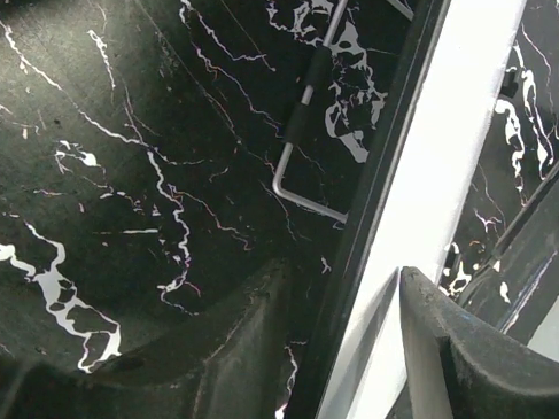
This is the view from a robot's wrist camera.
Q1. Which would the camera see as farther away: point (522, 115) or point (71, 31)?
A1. point (522, 115)

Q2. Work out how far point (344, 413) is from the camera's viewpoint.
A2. 134 millimetres

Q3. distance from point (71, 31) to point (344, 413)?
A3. 207 millimetres

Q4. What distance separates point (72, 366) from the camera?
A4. 267 millimetres

